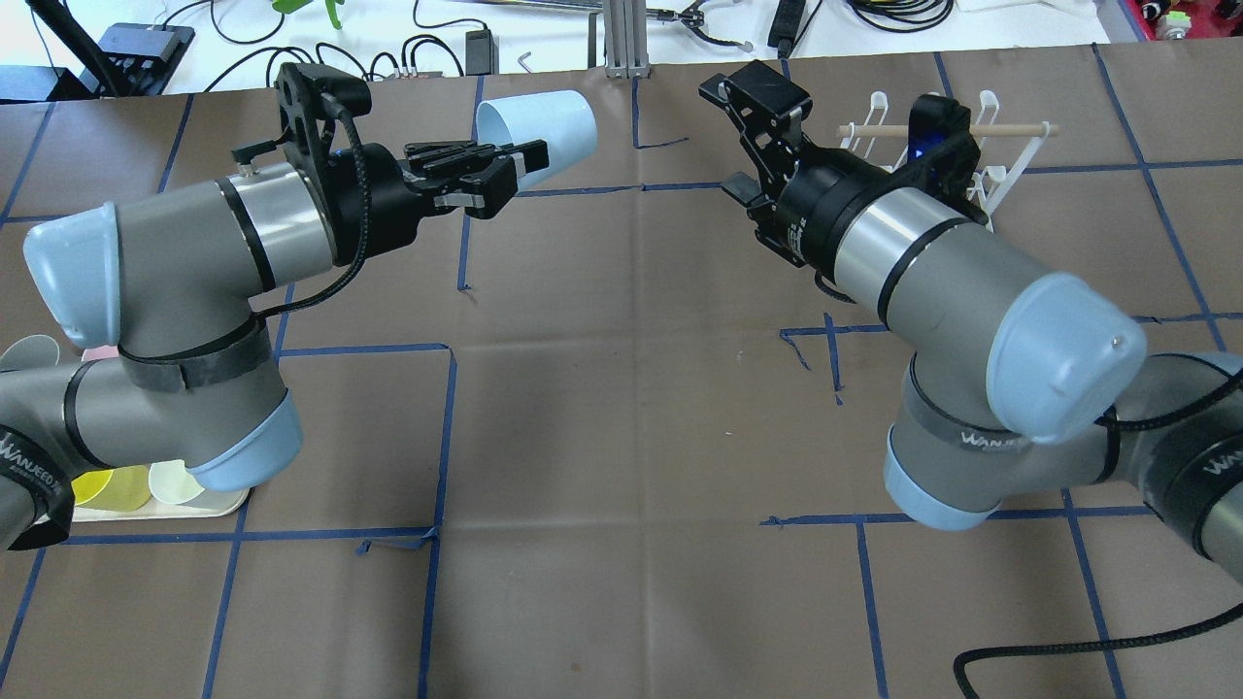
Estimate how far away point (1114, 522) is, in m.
0.764
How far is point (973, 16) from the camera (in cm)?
119.6
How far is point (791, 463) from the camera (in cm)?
80.6
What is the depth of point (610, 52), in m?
1.026
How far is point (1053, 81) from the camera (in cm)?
103.0
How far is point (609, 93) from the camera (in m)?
1.055
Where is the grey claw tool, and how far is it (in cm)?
(692, 16), 120.9 cm
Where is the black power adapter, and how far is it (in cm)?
(482, 50), 120.4 cm
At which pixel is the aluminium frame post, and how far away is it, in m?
(626, 56), 1.032 m
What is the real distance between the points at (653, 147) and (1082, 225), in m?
0.597
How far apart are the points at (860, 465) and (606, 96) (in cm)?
66.3
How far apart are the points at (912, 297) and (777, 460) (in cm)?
46.7
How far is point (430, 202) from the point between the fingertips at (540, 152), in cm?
12.1
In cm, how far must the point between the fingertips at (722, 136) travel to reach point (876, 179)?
16.4
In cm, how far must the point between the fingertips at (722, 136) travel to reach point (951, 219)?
22.0
